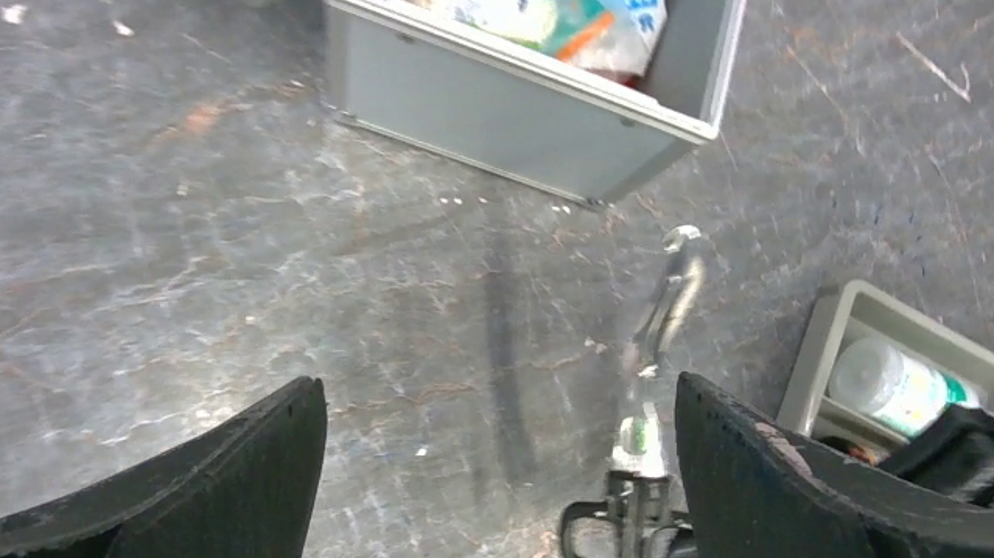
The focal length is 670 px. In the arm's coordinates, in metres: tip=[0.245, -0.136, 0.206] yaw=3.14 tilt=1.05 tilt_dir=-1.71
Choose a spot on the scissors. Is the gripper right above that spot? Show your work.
Scissors: at (647, 429)
Going straight down, the gripper lands at: (409, 402)
Gap right in the image: about 0.083 m
Gap up in the image: about -0.012 m
Image right, in the arm's axes = (cos(yaw), sin(yaw)) = (cos(3.14), sin(3.14)) = (-1.000, 0.002)
Image up, in the arm's axes = (-sin(yaw), cos(yaw)) = (-0.002, -1.000)
Move = gap right * image right + gap up * image up = 0.083 * (-1.000, 0.002) + (-0.012) * (-0.002, -1.000) = (-0.083, 0.012) m
Target = tip + move = (0.245, -0.136) + (-0.083, 0.012) = (0.162, -0.124) m
Length of the move = sqrt((-0.083)^2 + 0.012^2) = 0.084 m
Lined up (within 0.02 m)? 0.084 >= 0.02, so no
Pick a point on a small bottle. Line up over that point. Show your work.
Small bottle: at (895, 384)
Going straight down, the gripper lands at: (409, 402)
Gap right in the image: about 0.254 m
Gap up in the image: about 0.008 m
Image right, in the arm's axes = (cos(yaw), sin(yaw)) = (cos(3.14), sin(3.14)) = (-1.000, 0.002)
Image up, in the arm's axes = (-sin(yaw), cos(yaw)) = (-0.002, -1.000)
Move = gap right * image right + gap up * image up = 0.254 * (-1.000, 0.002) + 0.008 * (-0.002, -1.000) = (-0.254, -0.007) m
Target = tip + move = (0.245, -0.136) + (-0.254, -0.007) = (-0.009, -0.143) m
Length of the move = sqrt((-0.254)^2 + (-0.007)^2) = 0.254 m
Lined up already (within 0.02 m)? 0.254 >= 0.02, so no
